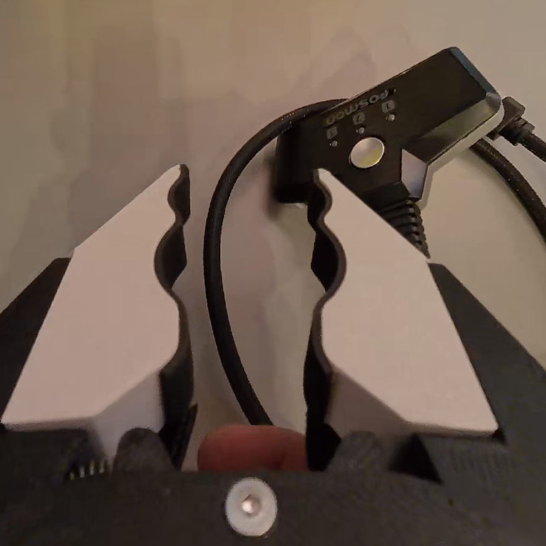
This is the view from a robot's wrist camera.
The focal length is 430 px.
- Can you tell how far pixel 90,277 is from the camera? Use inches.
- about 3.4in
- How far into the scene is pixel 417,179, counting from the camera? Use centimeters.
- about 16.3cm
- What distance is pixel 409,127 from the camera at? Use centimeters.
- about 16.6cm
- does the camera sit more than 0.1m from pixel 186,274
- yes
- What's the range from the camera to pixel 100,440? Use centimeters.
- about 6.6cm
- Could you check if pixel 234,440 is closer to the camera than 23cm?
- yes
